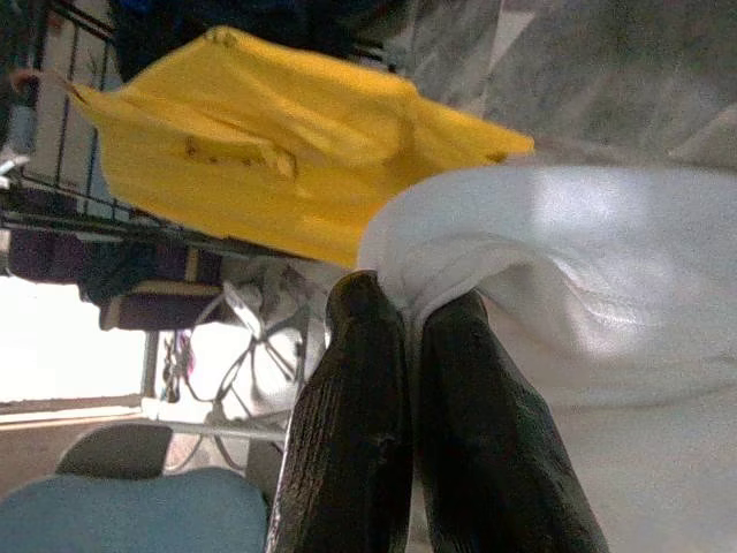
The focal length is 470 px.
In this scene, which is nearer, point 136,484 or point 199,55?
point 199,55

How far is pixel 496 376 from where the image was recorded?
65mm

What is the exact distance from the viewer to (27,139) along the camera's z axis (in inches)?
20.30

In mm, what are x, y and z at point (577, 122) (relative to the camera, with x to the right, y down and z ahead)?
(389, -289, 885)

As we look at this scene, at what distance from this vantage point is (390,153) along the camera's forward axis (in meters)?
0.67

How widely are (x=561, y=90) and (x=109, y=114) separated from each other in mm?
794

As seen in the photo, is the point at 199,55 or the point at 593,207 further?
the point at 199,55

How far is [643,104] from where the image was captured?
2.637 feet

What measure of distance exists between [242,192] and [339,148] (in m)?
0.16

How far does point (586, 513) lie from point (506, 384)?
1.8 centimetres

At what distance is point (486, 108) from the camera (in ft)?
3.43

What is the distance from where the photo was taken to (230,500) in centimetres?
81.5

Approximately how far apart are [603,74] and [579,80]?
0.04m

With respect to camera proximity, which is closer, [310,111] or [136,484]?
[310,111]

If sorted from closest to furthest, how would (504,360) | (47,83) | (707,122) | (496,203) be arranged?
1. (504,360)
2. (496,203)
3. (47,83)
4. (707,122)

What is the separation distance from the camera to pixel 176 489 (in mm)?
788

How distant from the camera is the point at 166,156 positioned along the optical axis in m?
0.61

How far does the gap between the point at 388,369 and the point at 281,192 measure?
0.66 meters

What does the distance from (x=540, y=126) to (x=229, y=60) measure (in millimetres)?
642

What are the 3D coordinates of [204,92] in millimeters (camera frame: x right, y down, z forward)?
(-213, -229, 585)

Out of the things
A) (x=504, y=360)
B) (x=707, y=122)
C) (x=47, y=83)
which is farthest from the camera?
(x=707, y=122)

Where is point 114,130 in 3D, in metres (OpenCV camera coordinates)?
(-0.322, -0.179, 0.577)

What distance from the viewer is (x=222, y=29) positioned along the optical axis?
52.1 cm
